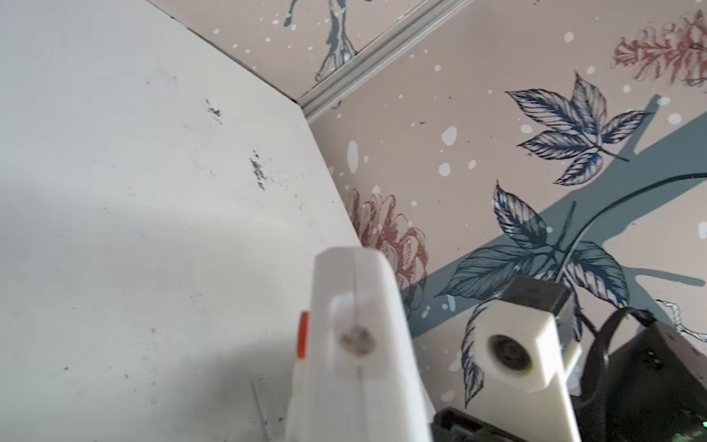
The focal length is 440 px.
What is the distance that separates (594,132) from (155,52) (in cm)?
67.4

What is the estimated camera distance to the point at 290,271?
1.811 ft

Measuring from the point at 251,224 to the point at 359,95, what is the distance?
50.8 cm

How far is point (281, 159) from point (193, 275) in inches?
13.43

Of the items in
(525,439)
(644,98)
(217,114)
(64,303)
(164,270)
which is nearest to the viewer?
(525,439)

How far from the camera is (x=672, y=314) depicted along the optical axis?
2.243ft

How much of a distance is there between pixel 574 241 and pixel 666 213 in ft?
0.439

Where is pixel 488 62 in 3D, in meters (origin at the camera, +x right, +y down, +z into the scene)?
(0.249, -0.273, 0.837)

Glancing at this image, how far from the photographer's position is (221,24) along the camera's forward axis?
2.325ft

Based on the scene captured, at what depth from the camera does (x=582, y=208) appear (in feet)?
2.445

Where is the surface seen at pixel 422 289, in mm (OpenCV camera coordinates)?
(130, 122, 849)

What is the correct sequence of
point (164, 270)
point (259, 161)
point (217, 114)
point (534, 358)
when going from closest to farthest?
point (534, 358) → point (164, 270) → point (217, 114) → point (259, 161)

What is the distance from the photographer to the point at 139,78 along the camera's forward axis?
0.467m

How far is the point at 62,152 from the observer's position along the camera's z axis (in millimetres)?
330

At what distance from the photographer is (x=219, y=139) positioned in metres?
0.556

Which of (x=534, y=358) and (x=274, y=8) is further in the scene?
(x=274, y=8)

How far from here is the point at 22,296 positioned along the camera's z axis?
0.833ft

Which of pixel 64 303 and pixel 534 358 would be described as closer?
pixel 534 358

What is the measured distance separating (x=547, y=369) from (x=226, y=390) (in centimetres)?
25.7

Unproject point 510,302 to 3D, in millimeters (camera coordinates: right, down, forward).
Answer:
(73, 36, 211)

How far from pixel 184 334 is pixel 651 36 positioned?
807 mm

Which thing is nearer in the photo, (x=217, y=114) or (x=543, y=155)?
(x=217, y=114)

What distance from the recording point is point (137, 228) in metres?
0.361
